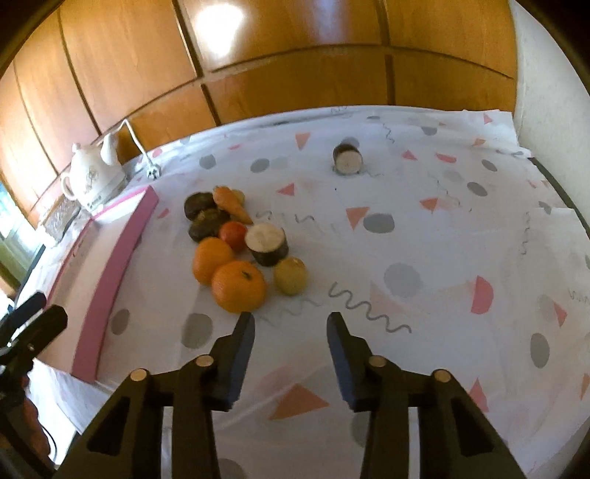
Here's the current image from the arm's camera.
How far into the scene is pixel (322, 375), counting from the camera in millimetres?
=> It's roughly 126mm from the lens.
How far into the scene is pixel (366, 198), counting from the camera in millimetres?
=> It's roughly 226mm from the lens.
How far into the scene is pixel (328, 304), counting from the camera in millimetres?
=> It's roughly 159mm from the lens.
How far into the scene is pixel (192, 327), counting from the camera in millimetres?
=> It's roughly 164mm from the lens.
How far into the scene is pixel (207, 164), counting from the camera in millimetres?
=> It's roughly 339mm from the lens.
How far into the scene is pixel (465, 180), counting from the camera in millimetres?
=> It's roughly 217mm from the lens.
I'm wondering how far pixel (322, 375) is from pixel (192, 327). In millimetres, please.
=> It's about 107mm.
